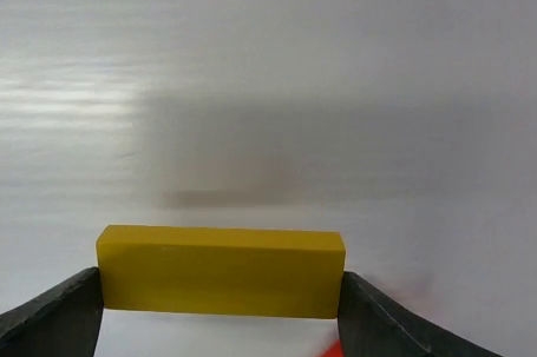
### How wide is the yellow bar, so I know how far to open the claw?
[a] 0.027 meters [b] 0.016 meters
a

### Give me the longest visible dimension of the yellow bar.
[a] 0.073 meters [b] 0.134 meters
a

